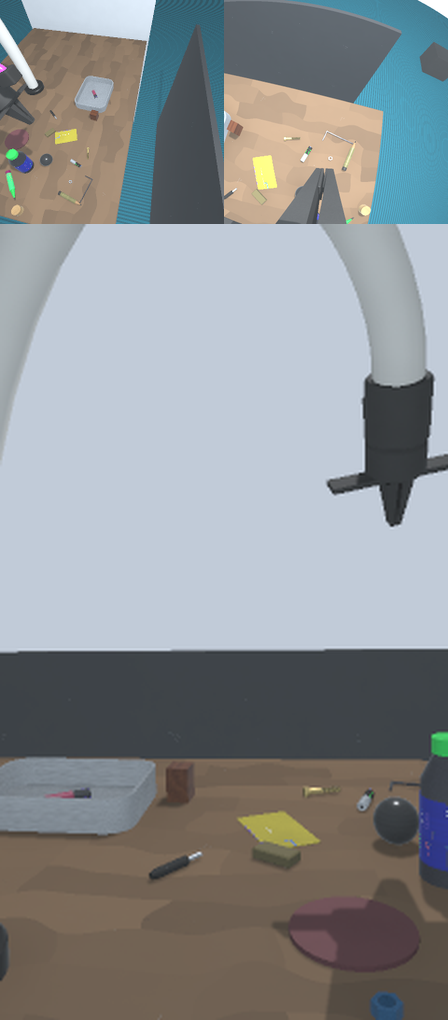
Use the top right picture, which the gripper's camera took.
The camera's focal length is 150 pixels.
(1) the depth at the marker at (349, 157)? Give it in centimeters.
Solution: 38.9 cm
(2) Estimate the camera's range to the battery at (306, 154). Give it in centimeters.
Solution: 37.5 cm
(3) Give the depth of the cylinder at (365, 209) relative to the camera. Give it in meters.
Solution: 0.336 m
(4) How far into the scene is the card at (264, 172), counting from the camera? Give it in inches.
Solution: 13.6 in
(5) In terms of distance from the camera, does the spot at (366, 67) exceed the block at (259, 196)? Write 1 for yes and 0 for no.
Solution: 1
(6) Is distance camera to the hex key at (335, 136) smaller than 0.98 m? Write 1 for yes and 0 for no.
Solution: 1
